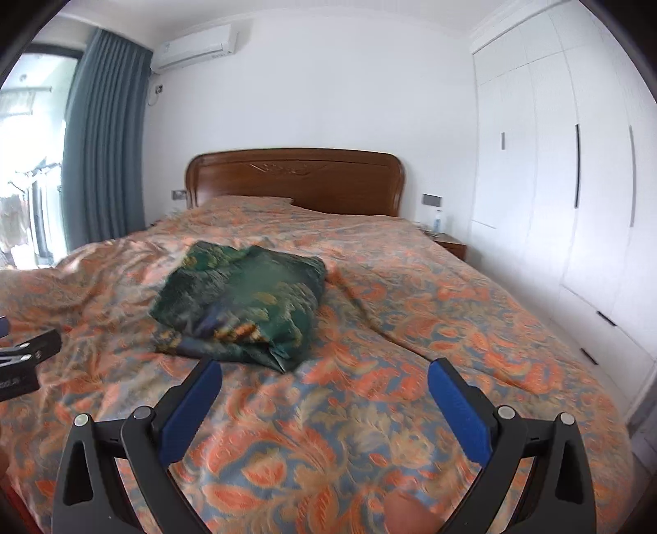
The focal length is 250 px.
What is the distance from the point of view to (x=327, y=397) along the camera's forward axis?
291mm

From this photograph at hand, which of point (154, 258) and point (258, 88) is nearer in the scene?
point (154, 258)

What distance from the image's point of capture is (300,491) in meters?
0.166

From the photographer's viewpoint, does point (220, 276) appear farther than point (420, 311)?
No

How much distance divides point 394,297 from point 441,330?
5.90 inches

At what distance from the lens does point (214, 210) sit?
144.8cm

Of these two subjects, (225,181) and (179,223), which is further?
(225,181)

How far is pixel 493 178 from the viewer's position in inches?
61.84

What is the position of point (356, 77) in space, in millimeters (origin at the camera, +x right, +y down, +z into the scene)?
(264, -1659, 1529)

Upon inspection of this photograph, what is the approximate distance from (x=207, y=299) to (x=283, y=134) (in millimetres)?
1855

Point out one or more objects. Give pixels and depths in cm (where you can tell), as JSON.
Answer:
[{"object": "brown wooden headboard", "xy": [296, 180], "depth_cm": 175.4}, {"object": "small nightstand", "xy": [450, 245]}, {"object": "grey-blue curtain", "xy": [106, 143]}]

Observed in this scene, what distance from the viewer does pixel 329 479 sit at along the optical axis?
0.181 meters

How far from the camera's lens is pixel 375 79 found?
60.26 inches

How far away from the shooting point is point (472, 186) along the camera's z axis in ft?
6.037

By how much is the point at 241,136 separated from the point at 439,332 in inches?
79.52

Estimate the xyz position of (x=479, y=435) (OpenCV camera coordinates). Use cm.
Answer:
(5.0, 4.9, 5.9)

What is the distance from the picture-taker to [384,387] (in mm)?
311

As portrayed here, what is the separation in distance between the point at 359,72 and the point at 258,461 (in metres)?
2.322
